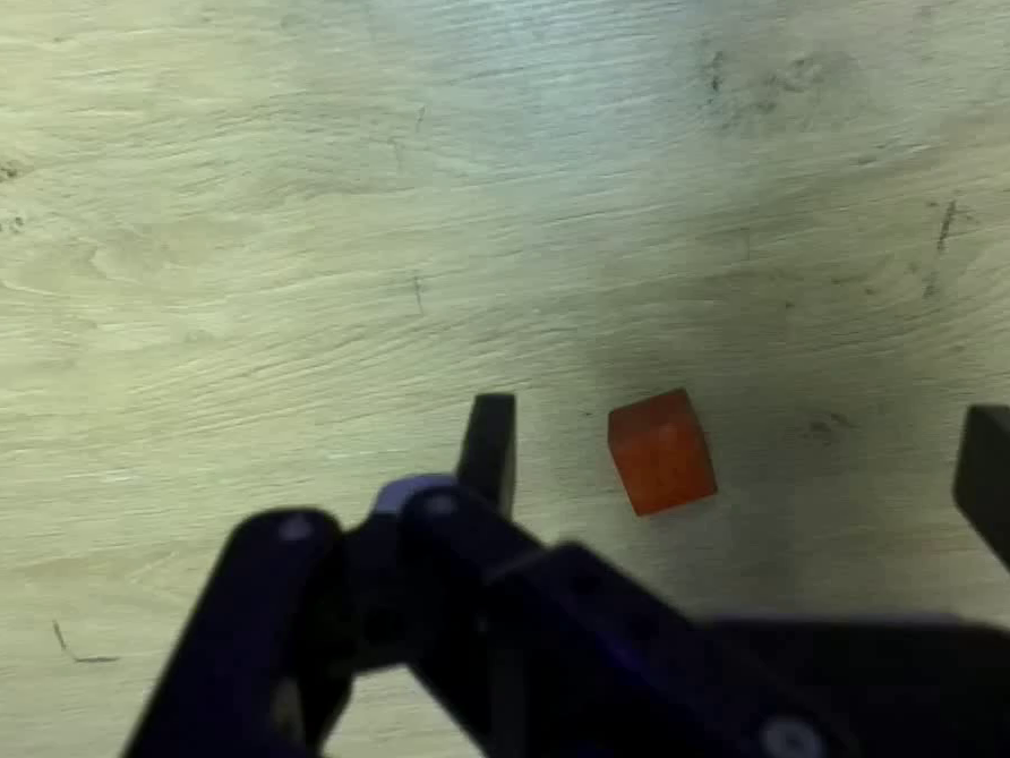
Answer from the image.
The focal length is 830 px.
width of the orange block at (657, 439) in scene: 0.040 m.
depth reading for the orange block at (657, 439): 0.363 m.
